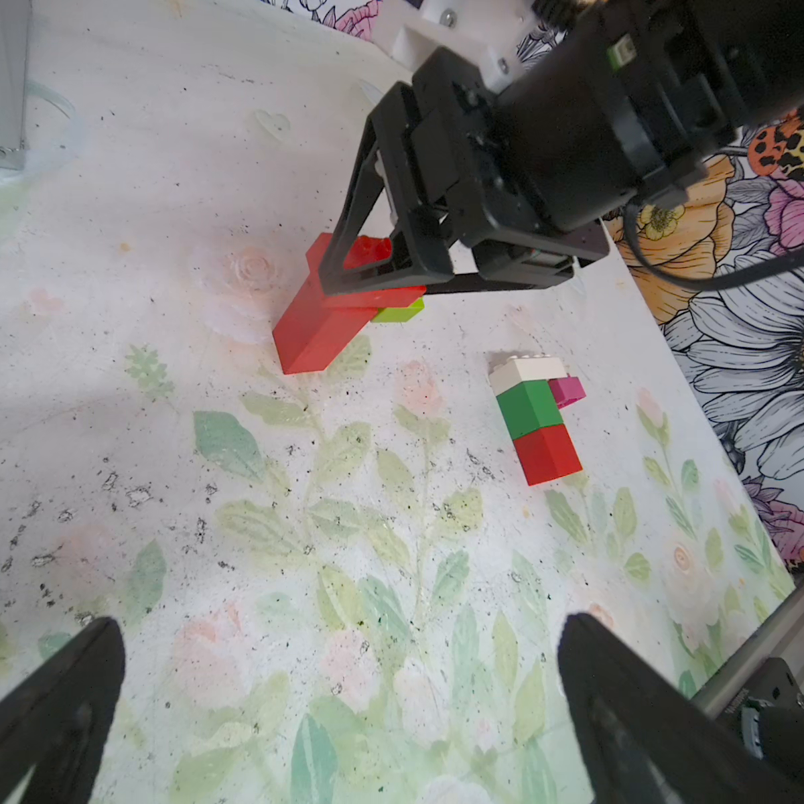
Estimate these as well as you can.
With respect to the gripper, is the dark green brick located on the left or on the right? Right
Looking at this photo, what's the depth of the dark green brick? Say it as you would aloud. Thirty-eight centimetres
